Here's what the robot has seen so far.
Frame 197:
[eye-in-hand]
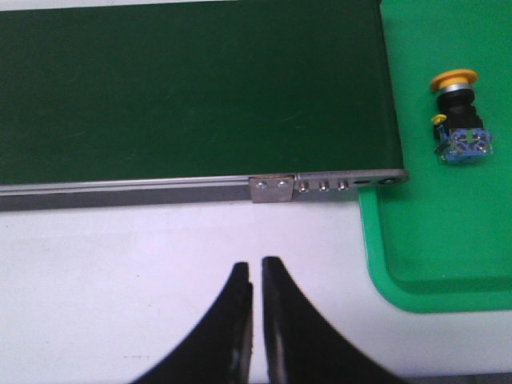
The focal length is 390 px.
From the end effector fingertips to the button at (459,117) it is 27.8 centimetres.
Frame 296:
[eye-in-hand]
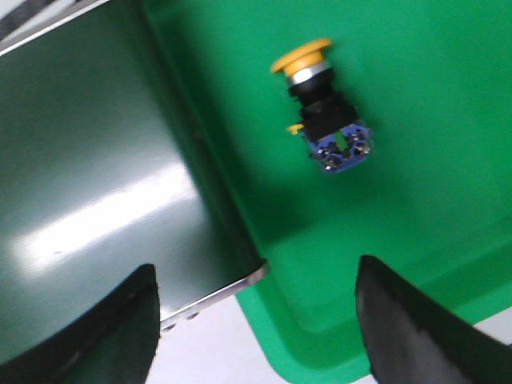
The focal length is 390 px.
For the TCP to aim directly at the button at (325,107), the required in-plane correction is 4.0 centimetres right and 3.2 centimetres up.
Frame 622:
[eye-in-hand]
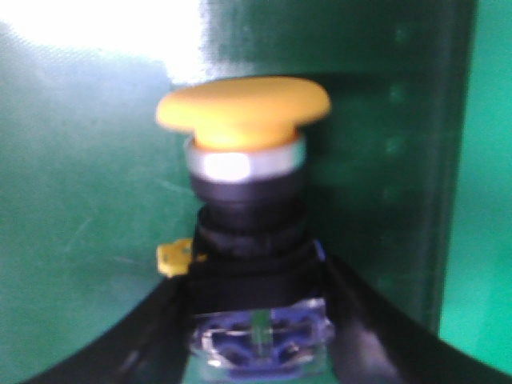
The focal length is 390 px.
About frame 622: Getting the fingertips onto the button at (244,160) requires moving 0.4 centimetres left, 4.7 centimetres up and 2.1 centimetres back.
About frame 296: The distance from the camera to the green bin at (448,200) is 25.8 centimetres.
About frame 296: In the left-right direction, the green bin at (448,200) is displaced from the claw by 12.5 centimetres right.
